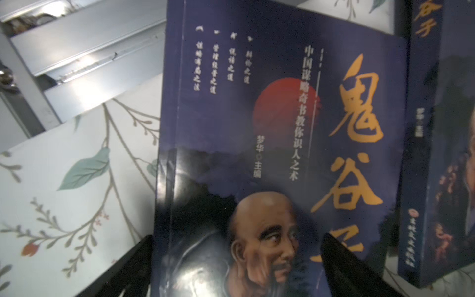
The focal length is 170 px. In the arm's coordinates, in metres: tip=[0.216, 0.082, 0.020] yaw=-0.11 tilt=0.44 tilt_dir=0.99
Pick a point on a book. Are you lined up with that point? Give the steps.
Book: pixel (284, 95)
Going straight down, the gripper lands at: (237, 242)
Gap right in the image ≈ 0.025 m
Gap up in the image ≈ 0.077 m
Image right, in the arm's axes = (cos(yaw), sin(yaw)) = (cos(-0.11), sin(-0.11)) = (0.994, -0.110)
Image up, in the arm's axes = (-sin(yaw), cos(yaw)) = (0.110, 0.994)
Move = gap right × image right + gap up × image up = 0.025 × (0.994, -0.110) + 0.077 × (0.110, 0.994) = (0.033, 0.074) m
Goal = tip + move = (0.216, 0.082) + (0.033, 0.074) = (0.249, 0.156) m
Distance to move = √(0.033² + 0.074²) = 0.081 m
Lined up (within 0.02 m)? 0.081 ≥ 0.02, so no
